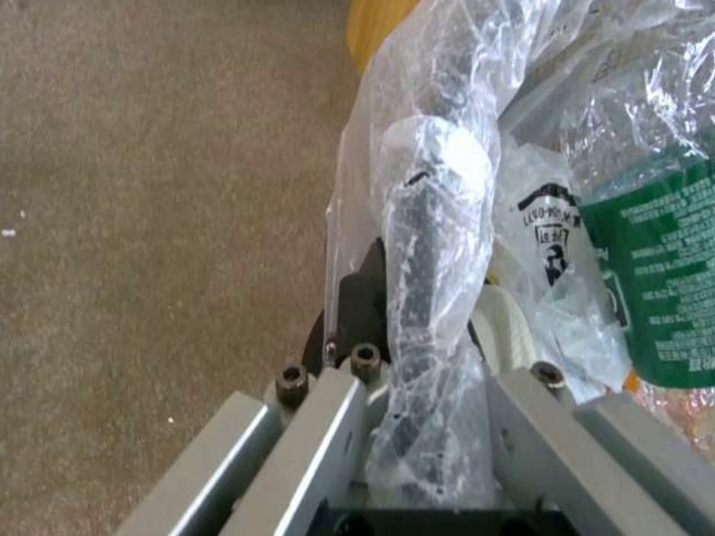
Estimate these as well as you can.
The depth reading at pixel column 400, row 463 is 8.8 cm.
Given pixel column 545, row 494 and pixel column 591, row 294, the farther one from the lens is pixel column 591, row 294.
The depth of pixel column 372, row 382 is 9.7 cm.
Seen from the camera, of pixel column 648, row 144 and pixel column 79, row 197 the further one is pixel column 79, row 197.
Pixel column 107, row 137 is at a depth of 49.3 cm.
